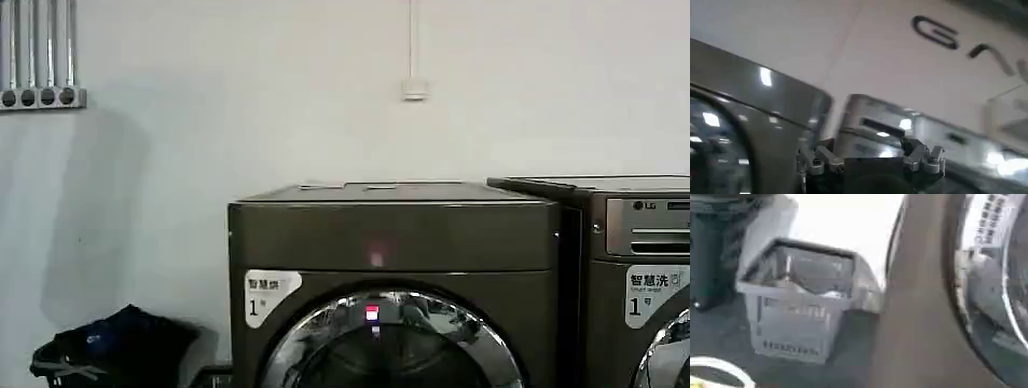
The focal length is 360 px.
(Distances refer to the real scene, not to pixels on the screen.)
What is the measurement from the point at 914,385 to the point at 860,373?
1.356 feet

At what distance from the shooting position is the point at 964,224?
1.534 ft

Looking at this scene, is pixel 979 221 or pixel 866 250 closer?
pixel 979 221

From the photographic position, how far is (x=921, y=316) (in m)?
0.569

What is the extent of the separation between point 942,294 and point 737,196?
27.69 inches

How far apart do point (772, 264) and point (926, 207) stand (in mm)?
792

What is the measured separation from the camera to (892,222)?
123.9 cm

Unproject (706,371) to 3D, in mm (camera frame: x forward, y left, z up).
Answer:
(894, 368, -199)

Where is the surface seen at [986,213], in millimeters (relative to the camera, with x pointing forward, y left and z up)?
(454, -161, 97)

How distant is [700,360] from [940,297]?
38.3cm

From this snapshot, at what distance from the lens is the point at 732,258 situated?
1245 millimetres

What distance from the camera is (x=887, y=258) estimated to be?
1272 mm

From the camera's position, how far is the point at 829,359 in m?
1.047

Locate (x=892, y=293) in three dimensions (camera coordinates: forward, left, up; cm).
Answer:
(57.6, -5.4, -0.4)

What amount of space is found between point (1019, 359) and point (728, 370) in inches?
17.89

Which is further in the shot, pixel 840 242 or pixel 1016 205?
pixel 840 242

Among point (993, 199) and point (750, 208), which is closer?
point (993, 199)

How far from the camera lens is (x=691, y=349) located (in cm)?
97.2

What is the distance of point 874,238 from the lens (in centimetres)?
127.2

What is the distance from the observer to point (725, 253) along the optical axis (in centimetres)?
118.3

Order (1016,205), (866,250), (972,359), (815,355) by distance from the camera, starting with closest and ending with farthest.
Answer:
(1016,205) < (972,359) < (815,355) < (866,250)

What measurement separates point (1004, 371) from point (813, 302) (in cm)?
51.0

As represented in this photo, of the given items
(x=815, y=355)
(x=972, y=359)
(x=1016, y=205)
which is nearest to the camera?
(x=1016, y=205)
